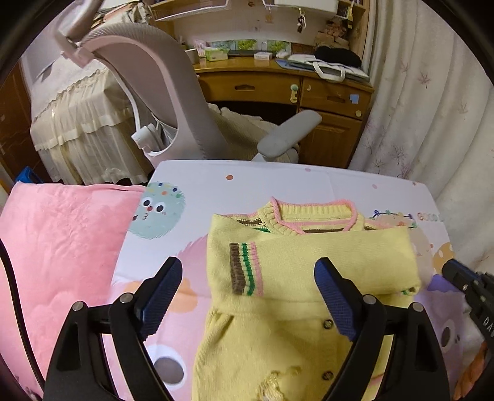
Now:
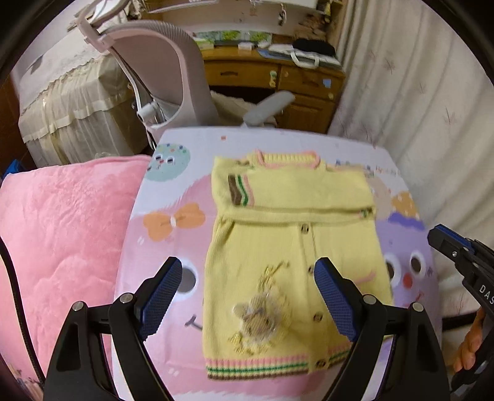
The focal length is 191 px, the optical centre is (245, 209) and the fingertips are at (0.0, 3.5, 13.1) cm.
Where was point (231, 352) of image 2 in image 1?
out of view
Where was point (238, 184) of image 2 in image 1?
[243, 260]
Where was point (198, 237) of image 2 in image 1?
[188, 326]
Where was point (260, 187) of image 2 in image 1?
[272, 264]
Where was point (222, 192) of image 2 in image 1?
[219, 272]
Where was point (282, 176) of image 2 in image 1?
[305, 244]
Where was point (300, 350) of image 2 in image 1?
out of view
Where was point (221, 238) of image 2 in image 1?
[215, 336]
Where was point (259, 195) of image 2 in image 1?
[271, 277]
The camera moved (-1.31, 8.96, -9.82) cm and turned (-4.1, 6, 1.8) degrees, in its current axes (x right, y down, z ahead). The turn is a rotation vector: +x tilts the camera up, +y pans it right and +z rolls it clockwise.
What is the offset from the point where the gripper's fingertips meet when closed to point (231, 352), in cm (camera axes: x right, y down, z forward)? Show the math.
Same point in image 1: out of view, so can't triangulate
Depth by eye ≈ 20.1 cm
Right of the camera ≈ -2.0 cm
Down from the camera ≈ 19.2 cm
Offset = (right, down, depth) - fingertips = (-2.0, 19.2, 20.1) - (0.0, 3.5, 13.1) = (-2.0, 15.7, 7.0) cm
If I closed now, would that point be between the fingertips? no
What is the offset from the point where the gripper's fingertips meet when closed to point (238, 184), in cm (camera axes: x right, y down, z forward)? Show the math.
Same point in image 1: (243, 260)
Lens distortion: small
Without the rotation = (243, 260) rotated by (4.1, -6, -1.8) degrees = (224, 246)
Parallax in y = 246 - 184 = 62 px
Pixels from centre = 246 - 209 = 37 px
Depth = (focal length * move down - pixels from centre * move ahead) / parallax = (191 * 8.96 - 37 * (-9.82)) / 62 = (1711.36 - (-363.34)) / 62 = 2074.7 / 62 = 33.5 cm
Right of the camera = (x - centre x) * depth / focal length = (238 - 245) * 33.5 / 191 = -1.2 cm
Down from the camera = (y - centre y) * depth / focal length = (184 - 209) * 33.5 / 191 = -4.4 cm
Offset = (right, down, depth) - fingertips = (-1.2, -4.4, 33.5) - (0.0, 3.5, 13.1) = (-1.2, -7.9, 20.4) cm
If I closed now, would that point be between the fingertips? no
